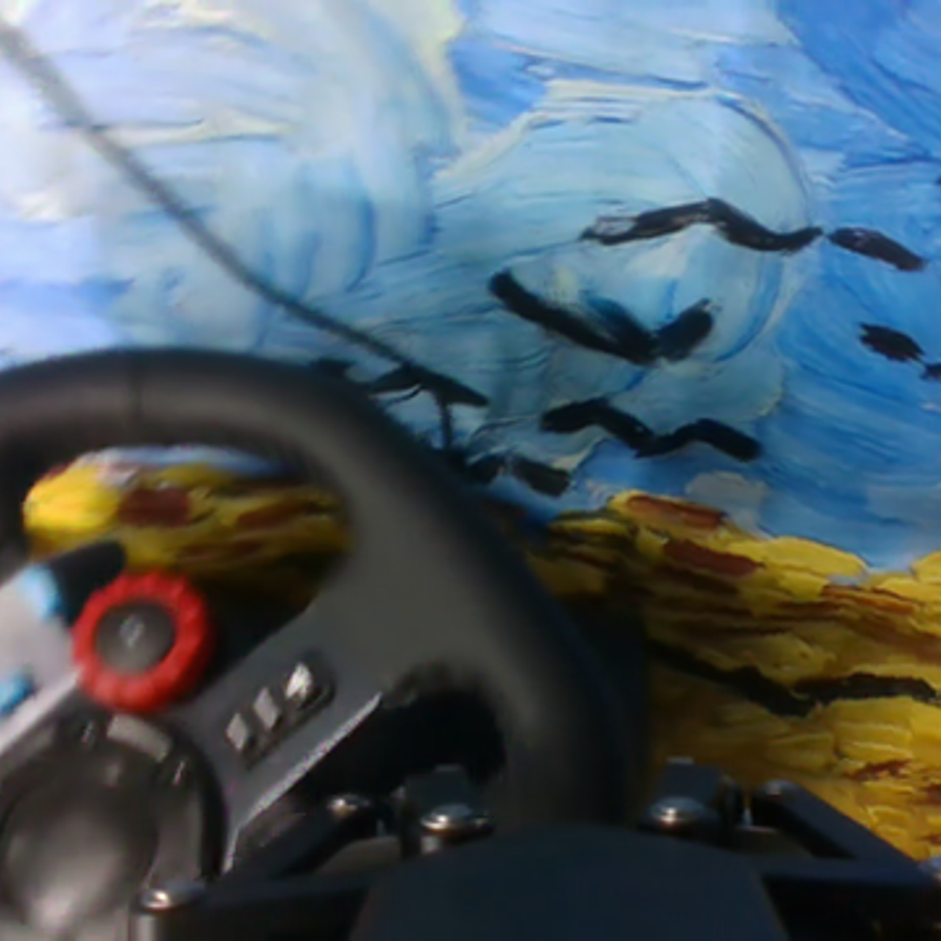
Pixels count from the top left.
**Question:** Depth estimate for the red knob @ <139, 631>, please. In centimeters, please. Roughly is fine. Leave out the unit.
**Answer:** 30

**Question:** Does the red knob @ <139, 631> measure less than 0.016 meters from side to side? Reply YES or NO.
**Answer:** NO

